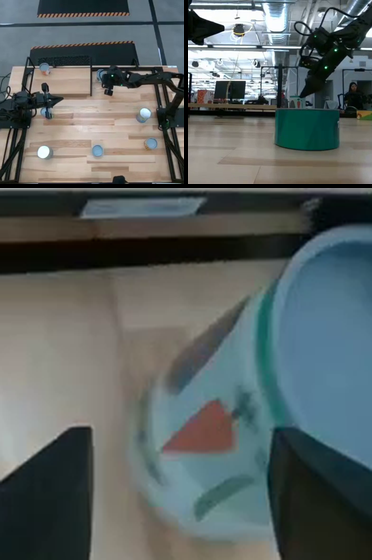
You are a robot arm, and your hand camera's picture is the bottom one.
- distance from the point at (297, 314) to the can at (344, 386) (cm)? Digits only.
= 1.8
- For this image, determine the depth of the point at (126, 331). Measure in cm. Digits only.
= 20.4
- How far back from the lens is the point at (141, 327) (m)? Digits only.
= 0.207
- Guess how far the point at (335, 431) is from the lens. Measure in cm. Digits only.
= 12.8
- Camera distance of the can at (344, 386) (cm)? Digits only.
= 13.4
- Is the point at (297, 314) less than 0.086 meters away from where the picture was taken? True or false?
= False.
